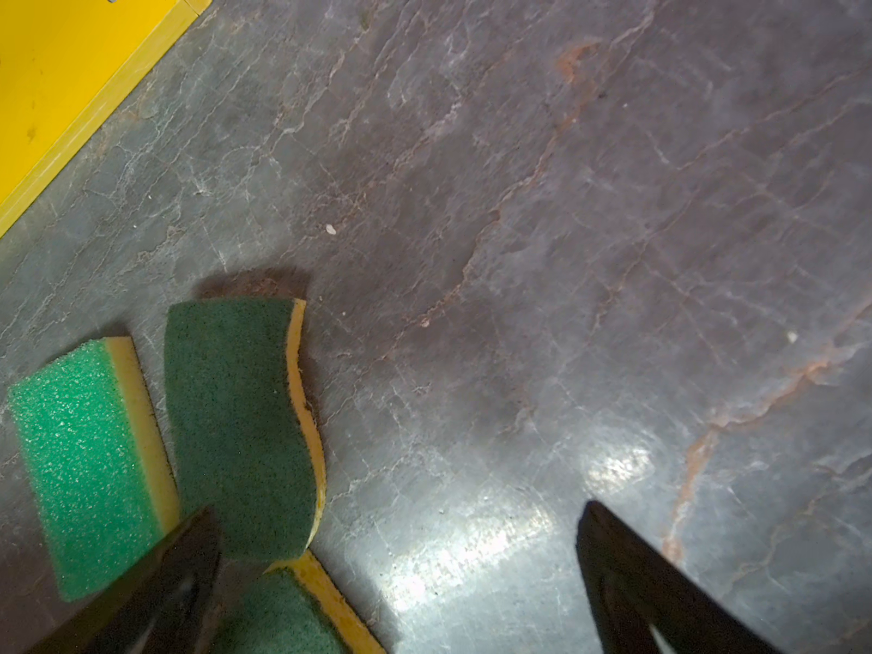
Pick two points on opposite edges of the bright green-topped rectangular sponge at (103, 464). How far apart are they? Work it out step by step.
True size ≈ 7.3 cm
Endpoints: (31, 484), (163, 448)
Apparent size = √((163 − 31)² + (484 − 448)²) = 137 px
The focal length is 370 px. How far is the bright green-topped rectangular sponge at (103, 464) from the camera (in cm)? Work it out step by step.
Distance from the camera = focal length × true size / apparent size = 370 × 7.3 / 137 = 19.7 cm
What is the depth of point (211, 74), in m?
0.20
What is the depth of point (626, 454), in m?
0.15
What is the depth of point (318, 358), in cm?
18.5
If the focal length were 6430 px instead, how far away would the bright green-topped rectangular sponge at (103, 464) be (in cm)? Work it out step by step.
Distance from the camera = focal length × true size / apparent size = 6430 × 7.3 / 137 = 342.6 cm
